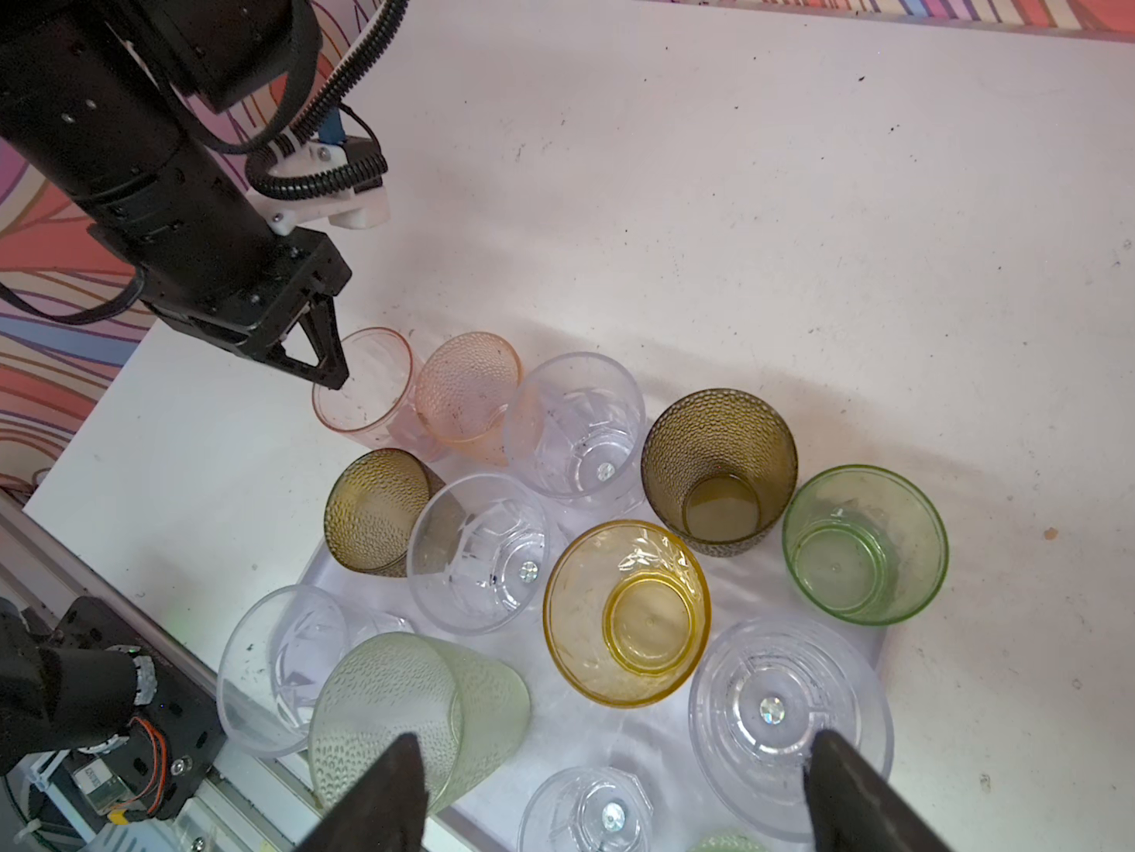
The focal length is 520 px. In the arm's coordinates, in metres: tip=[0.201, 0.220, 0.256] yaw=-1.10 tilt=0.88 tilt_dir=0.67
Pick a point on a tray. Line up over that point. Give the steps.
Tray: pixel (578, 731)
Where the gripper would land: (694, 710)
Gap right in the image ~ -0.073 m
Gap up in the image ~ -0.011 m
Image right, in the arm's axes = (cos(yaw), sin(yaw)) = (cos(-1.10), sin(-1.10)) = (0.454, -0.891)
Image up, in the arm's axes = (-sin(yaw), cos(yaw)) = (0.891, 0.454)
Move = gap right * image right + gap up * image up = -0.073 * (0.454, -0.891) + (-0.011) * (0.891, 0.454) = (-0.043, 0.060) m
Goal = tip + move = (0.201, 0.220) + (-0.043, 0.060) = (0.158, 0.280) m
Distance to move = sqrt((-0.043)**2 + 0.060**2) = 0.074 m
Lined up already (within 0.02 m)? 0.074 >= 0.02, so no
